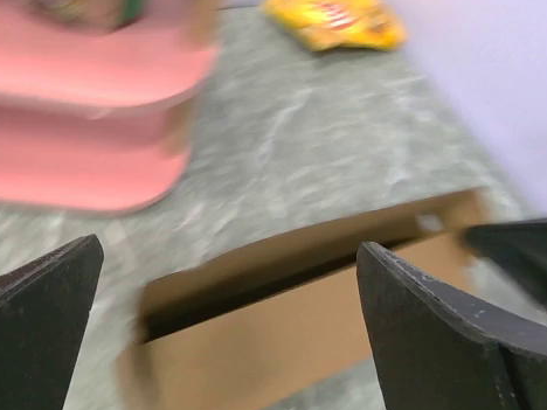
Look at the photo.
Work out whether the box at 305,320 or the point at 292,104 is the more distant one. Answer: point at 292,104
